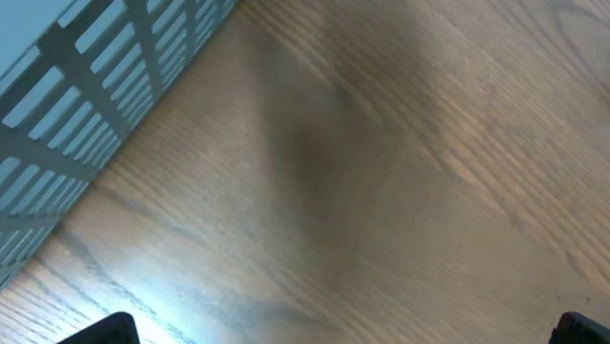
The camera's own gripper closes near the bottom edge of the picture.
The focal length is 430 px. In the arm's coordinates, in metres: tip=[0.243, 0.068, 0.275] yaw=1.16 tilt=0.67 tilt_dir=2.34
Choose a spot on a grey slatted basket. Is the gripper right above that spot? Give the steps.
Grey slatted basket: pixel (3, 175)
Spot straight below the gripper: (242, 274)
Offset right in the picture ≈ -0.114 m
Offset up in the picture ≈ 0.049 m
Picture right, in the arm's axes = (cos(yaw), sin(yaw)) = (cos(1.16), sin(1.16)) = (0.399, 0.917)
Picture up, in the arm's axes = (-sin(yaw), cos(yaw)) = (-0.917, 0.399)
Move = offset right × picture right + offset up × picture up = -0.114 × (0.399, 0.917) + 0.049 × (-0.917, 0.399) = (-0.090, -0.085) m
Goal = tip + move = (0.243, 0.068) + (-0.090, -0.085) = (0.153, -0.017) m
Distance to move = √((-0.090)² + (-0.085)²) = 0.124 m
Lined up (within 0.02 m)? 0.124 ≥ 0.02, so no
